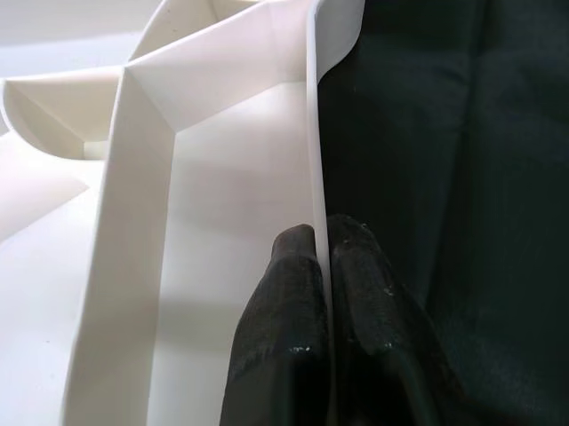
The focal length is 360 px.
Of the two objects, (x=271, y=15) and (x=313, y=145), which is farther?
(x=271, y=15)

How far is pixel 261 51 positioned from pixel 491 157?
3.64 inches

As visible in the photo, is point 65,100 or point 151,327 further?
point 65,100

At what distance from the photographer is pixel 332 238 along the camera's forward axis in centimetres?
7.6

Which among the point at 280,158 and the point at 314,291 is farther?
the point at 280,158

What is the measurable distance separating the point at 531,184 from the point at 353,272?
0.090m

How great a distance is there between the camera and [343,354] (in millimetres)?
61

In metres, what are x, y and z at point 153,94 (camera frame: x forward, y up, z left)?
(0.147, 0.048, 0.054)

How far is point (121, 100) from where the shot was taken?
133mm

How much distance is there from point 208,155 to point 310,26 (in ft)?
0.235

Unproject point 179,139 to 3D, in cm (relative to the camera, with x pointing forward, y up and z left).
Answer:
(16.2, 3.2, 4.8)

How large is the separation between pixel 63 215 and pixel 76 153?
29mm

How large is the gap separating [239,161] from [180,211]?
0.031 m

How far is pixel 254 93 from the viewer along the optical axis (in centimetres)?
15.6

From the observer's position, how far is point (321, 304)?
0.063 m

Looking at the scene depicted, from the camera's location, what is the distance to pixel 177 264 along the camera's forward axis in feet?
0.461

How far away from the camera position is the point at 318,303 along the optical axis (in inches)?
2.47

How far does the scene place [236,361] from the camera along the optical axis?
0.200 feet

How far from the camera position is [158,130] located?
5.98 inches

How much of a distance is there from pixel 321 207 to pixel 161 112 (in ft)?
0.340

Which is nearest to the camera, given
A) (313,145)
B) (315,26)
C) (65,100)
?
(313,145)

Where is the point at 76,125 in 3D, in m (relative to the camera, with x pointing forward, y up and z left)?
(0.165, 0.040, 0.096)

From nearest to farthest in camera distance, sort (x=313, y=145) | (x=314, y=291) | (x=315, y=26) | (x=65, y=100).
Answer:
(x=314, y=291), (x=313, y=145), (x=315, y=26), (x=65, y=100)
